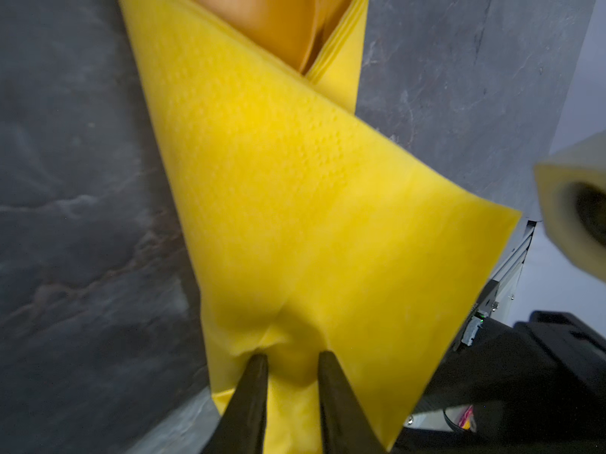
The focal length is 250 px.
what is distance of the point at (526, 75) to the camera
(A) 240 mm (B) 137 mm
(A)
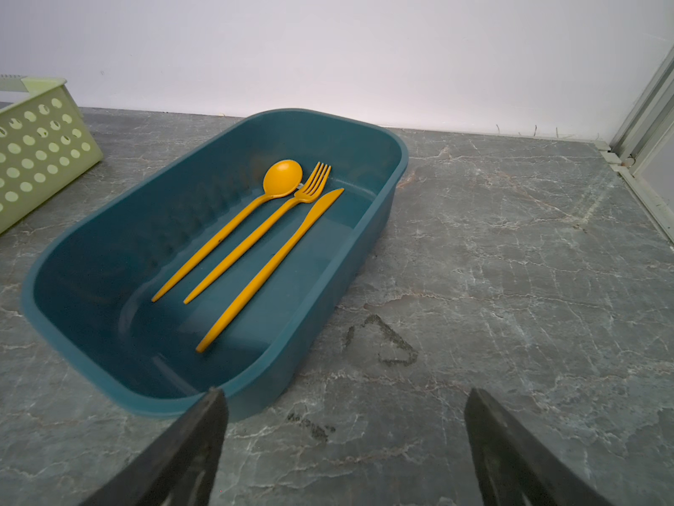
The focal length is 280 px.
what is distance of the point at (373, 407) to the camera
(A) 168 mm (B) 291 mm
(A)
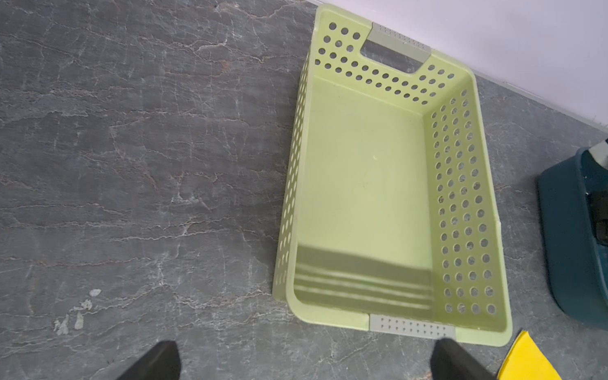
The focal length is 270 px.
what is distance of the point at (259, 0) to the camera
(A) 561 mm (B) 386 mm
(B)
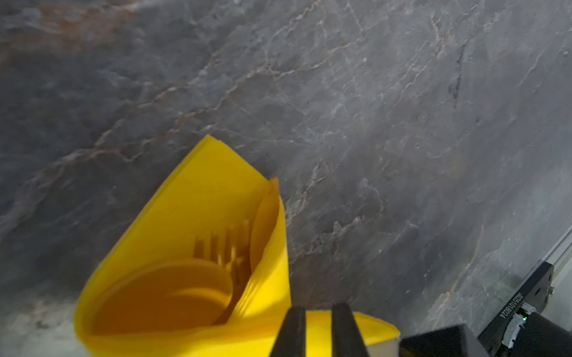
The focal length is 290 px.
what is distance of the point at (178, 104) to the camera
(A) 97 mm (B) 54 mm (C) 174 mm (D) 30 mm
(A)
